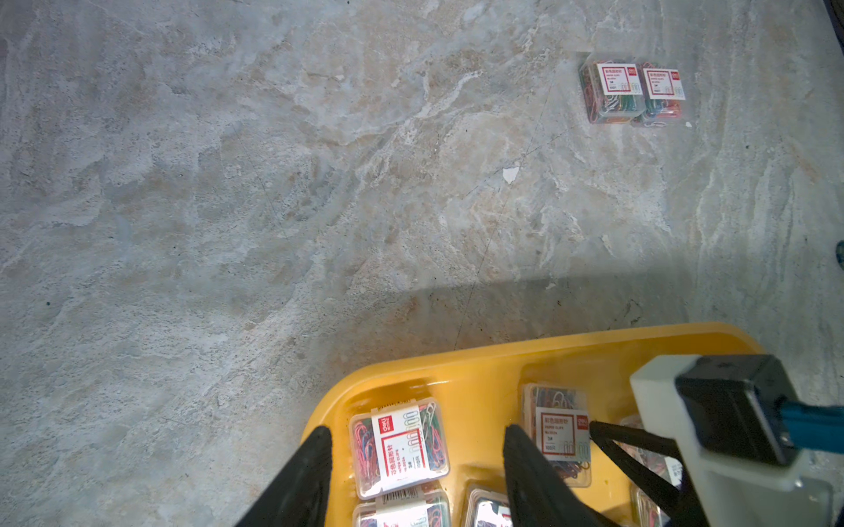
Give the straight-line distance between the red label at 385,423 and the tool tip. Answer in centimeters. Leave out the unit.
13.1
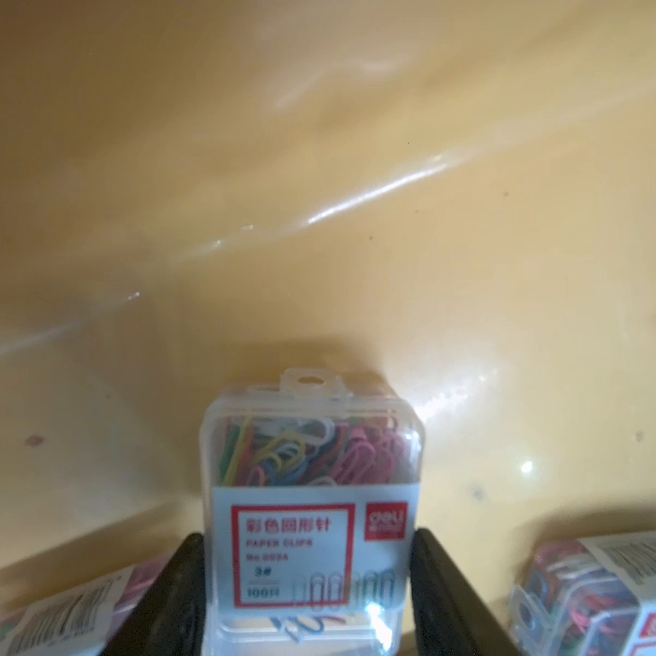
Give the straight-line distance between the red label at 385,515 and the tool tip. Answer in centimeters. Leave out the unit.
2.5
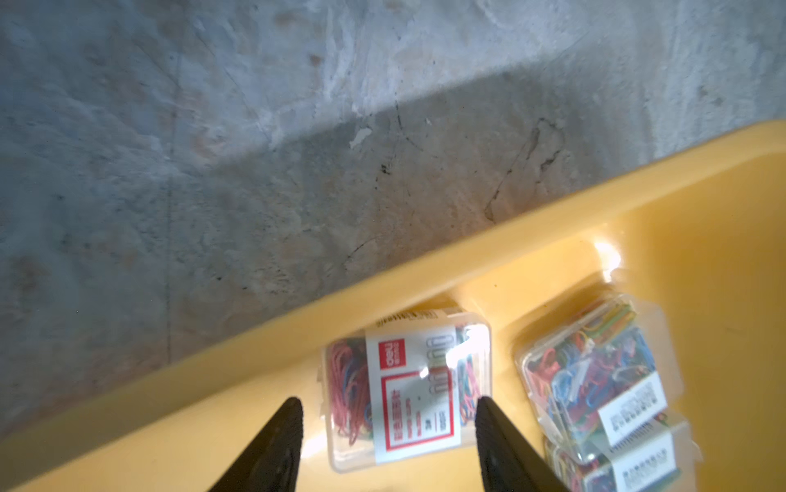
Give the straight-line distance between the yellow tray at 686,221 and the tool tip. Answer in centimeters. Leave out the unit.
14.6
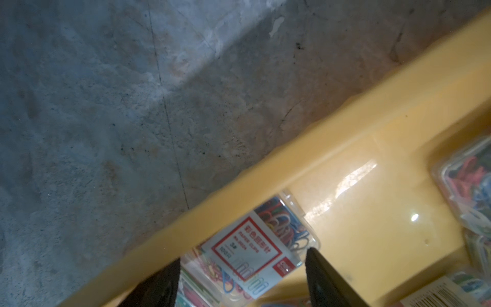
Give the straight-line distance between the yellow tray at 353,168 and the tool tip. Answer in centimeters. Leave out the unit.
8.5
